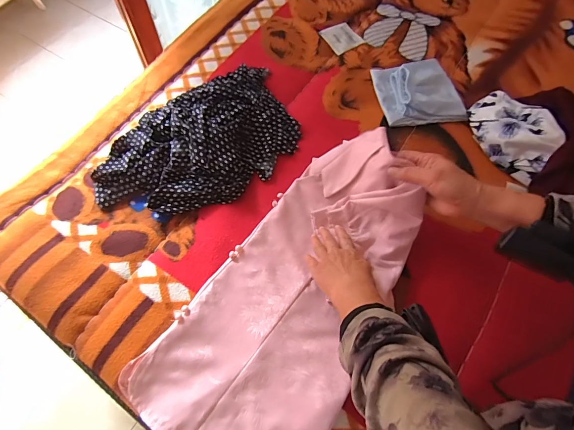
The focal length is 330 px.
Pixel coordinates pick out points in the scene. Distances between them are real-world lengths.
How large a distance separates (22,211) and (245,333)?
0.442m

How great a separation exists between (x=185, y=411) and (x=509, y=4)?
1056 millimetres

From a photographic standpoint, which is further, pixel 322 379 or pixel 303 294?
pixel 303 294

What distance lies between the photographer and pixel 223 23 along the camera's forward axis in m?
0.753

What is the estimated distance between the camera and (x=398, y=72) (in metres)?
0.675

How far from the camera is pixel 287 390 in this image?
1.379 feet

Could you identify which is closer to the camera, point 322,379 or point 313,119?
point 322,379

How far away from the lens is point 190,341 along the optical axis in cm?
44.1

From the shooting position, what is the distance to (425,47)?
741 millimetres

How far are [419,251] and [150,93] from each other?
59.3 centimetres

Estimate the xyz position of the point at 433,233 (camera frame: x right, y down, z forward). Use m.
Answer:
(0.230, 0.031, 0.541)

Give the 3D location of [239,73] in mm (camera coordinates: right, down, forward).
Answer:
(-100, -289, 673)

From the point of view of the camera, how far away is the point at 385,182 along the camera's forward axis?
460 mm

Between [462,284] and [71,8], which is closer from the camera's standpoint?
[462,284]

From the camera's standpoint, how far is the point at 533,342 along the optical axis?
18.42 inches

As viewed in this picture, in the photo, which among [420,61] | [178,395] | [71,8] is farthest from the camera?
[71,8]

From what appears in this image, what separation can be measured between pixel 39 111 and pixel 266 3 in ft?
3.842

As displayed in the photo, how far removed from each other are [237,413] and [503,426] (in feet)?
0.956

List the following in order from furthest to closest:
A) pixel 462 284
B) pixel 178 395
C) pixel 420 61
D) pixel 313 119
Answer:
pixel 420 61, pixel 313 119, pixel 462 284, pixel 178 395

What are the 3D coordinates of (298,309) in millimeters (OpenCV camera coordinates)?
(14, 139, 473)

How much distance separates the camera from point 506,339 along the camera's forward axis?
1.557 ft

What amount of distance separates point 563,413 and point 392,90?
1.804 feet

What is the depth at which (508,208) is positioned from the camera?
0.387 metres
